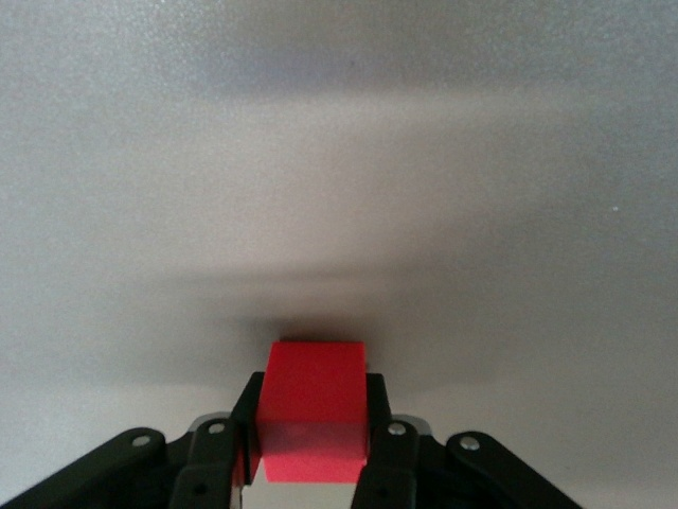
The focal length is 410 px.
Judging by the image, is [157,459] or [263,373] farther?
[263,373]

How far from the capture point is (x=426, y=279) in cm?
13.6

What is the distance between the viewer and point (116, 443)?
0.108 metres

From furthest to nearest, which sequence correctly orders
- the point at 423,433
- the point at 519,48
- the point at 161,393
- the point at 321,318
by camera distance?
the point at 161,393 → the point at 321,318 → the point at 423,433 → the point at 519,48

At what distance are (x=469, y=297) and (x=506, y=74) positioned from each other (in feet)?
0.227

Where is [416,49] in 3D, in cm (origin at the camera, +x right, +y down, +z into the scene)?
(1.9, -5.2, 10.2)

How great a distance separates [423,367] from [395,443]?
0.049 m

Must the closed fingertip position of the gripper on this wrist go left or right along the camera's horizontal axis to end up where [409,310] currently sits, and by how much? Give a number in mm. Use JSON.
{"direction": "right", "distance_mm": 34}

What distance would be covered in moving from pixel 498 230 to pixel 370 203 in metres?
0.040

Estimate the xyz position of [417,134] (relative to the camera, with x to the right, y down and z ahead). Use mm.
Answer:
(21, -34, 112)

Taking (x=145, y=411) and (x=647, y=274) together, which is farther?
(x=145, y=411)

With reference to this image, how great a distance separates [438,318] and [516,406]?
0.056 metres

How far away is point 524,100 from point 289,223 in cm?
7.4

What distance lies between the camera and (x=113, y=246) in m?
0.138

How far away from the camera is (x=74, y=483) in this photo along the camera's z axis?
0.308 ft

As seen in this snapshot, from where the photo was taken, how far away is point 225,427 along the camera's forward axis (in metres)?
0.118

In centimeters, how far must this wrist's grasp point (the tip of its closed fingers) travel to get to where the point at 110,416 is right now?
9.7

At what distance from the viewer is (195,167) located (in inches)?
4.79

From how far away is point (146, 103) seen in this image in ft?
0.371

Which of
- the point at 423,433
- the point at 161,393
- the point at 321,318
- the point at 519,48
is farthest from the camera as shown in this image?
the point at 161,393

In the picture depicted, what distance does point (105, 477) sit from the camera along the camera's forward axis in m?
0.096

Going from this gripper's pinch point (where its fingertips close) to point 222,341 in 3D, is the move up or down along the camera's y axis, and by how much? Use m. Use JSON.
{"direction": "up", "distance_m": 0.031}

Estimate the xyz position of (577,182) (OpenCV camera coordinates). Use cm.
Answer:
(6.7, -2.2, 11.6)

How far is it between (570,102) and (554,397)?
0.362 ft

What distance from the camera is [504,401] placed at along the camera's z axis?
0.530 ft

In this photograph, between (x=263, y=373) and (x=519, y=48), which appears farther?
(x=263, y=373)

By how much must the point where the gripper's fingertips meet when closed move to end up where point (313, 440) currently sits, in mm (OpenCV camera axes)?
(1, -7, -40)
